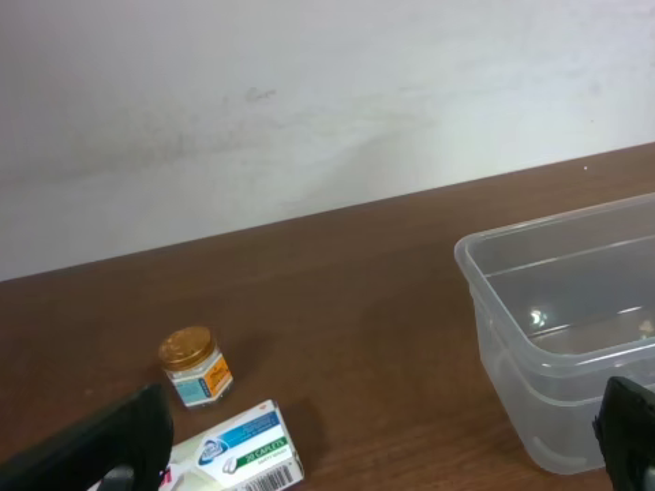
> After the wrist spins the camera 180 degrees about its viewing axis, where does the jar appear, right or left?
Right.
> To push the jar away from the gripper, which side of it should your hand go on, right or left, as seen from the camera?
Right.
